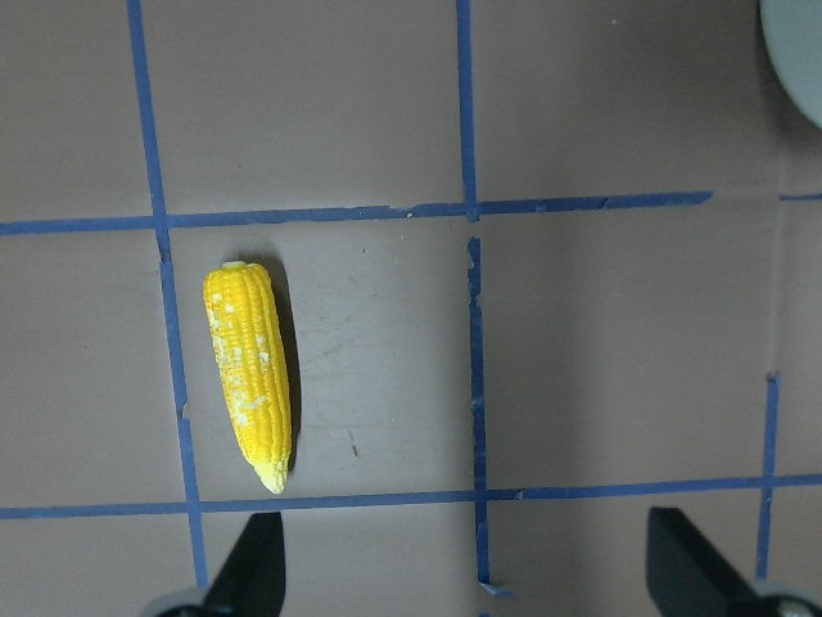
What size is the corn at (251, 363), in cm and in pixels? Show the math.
Real size: about 18.3 cm
Endpoints: (231, 263), (277, 492)
Apparent size = sqrt((277 - 231)^2 + (492 - 263)^2) = 234 px
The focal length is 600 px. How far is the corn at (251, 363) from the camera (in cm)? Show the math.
Depth = focal length * real size / apparent size = 600 * 18.3 / 234 = 46.9 cm
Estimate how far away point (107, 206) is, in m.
0.45
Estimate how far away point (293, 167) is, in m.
0.45
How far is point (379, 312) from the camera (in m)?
0.47
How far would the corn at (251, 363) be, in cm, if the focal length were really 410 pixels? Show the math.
Depth = focal length * real size / apparent size = 410 * 18.3 / 234 = 32.1 cm
